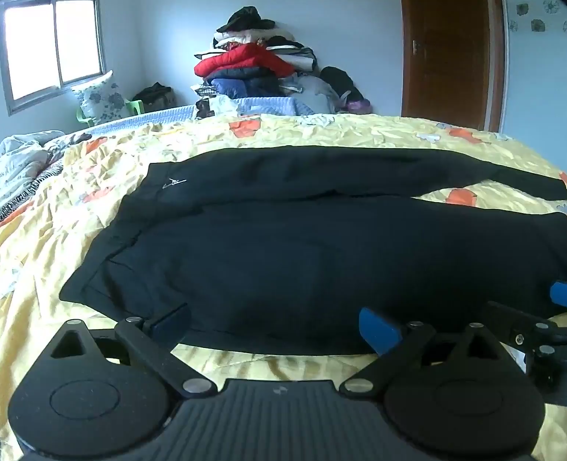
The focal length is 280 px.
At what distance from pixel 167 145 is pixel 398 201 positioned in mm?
524

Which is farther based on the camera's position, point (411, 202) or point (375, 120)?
point (375, 120)

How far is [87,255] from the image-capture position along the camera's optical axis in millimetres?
248

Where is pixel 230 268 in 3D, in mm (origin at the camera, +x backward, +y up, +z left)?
(-227, -32, 44)

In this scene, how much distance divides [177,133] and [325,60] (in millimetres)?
1940

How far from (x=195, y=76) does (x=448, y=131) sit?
240.0 cm

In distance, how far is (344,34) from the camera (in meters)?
1.87

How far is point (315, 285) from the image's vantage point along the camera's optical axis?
0.21 metres

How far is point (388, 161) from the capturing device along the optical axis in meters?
0.38

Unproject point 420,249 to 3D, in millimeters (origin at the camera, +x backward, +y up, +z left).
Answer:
(-217, -16, -119)

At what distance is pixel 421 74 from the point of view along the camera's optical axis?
1.87 meters

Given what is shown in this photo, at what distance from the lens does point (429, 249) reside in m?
0.22

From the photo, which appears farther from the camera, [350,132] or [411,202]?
[350,132]

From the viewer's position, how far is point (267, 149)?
428 mm

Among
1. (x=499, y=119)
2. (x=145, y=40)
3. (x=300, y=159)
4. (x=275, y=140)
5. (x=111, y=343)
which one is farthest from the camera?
(x=145, y=40)

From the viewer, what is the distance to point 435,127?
60.1cm

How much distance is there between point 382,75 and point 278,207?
2.35 meters

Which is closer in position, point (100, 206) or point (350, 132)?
point (100, 206)

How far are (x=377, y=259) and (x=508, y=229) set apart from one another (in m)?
0.16

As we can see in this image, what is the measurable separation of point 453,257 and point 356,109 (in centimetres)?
206.6

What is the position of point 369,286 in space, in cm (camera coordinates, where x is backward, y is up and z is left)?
(-20.1, -4.3, -6.6)

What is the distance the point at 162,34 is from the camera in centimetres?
199.5

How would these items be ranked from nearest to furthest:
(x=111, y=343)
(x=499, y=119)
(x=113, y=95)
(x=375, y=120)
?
(x=111, y=343)
(x=375, y=120)
(x=499, y=119)
(x=113, y=95)
